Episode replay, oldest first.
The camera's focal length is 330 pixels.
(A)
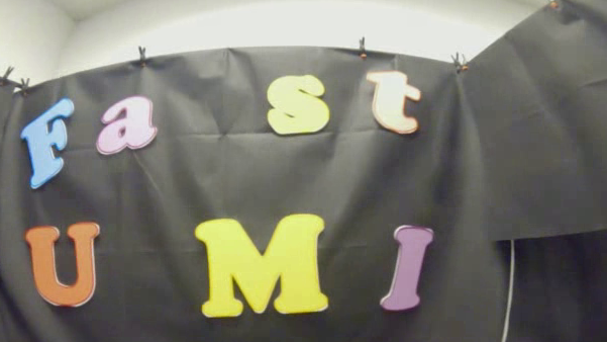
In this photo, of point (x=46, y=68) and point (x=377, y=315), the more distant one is point (x=46, y=68).
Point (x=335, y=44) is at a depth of 1178 millimetres.
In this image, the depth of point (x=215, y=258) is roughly 849 millimetres.
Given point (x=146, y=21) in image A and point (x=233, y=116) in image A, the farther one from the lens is point (x=146, y=21) in image A.
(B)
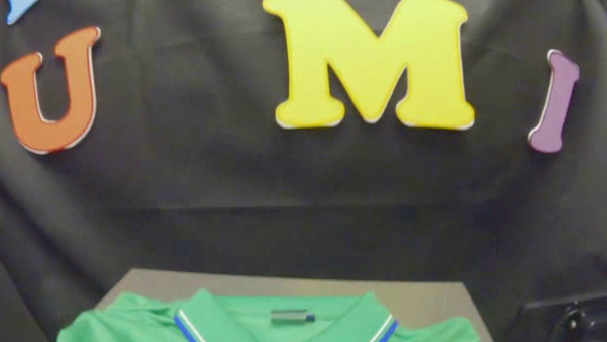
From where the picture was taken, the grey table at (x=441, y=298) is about 271 millimetres away.
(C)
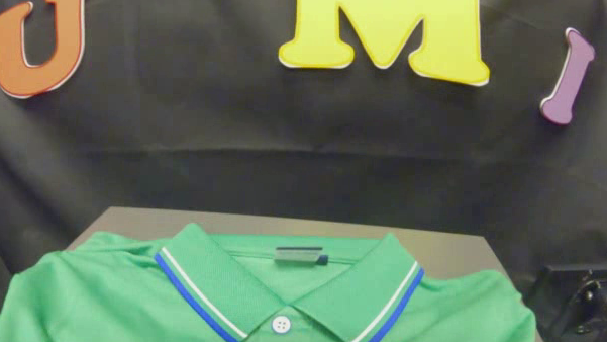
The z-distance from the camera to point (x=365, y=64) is 522 millimetres.
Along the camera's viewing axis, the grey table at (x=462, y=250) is 257 millimetres out.
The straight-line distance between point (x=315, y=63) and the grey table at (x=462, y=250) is 402 millimetres.
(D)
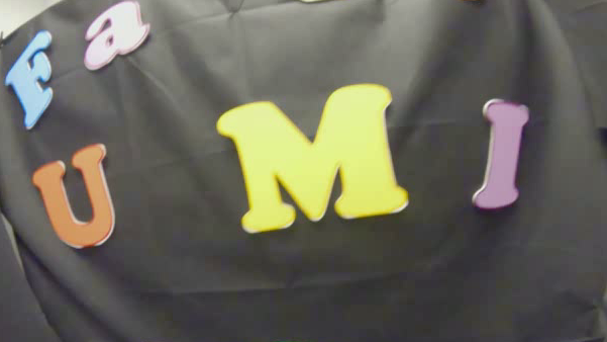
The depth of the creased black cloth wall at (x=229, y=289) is 746 millimetres.
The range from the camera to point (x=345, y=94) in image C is 550 millimetres.
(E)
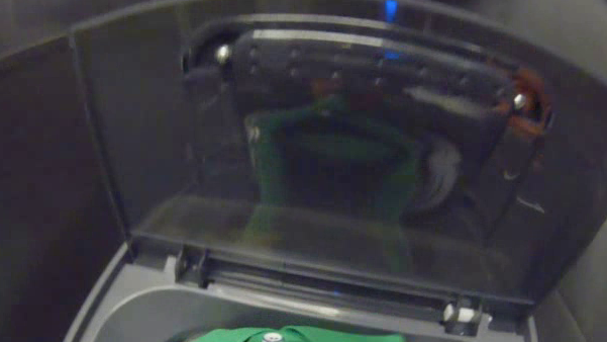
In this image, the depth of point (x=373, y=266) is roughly 225 millimetres.
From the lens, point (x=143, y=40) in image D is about 703 millimetres away.
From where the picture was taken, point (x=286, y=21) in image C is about 486 millimetres away.
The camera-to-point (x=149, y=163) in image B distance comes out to 601 millimetres.
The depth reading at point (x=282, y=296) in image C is 171 millimetres.
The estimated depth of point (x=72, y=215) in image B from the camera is 621 millimetres.
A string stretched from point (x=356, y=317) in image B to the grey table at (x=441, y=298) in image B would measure 113 millimetres.
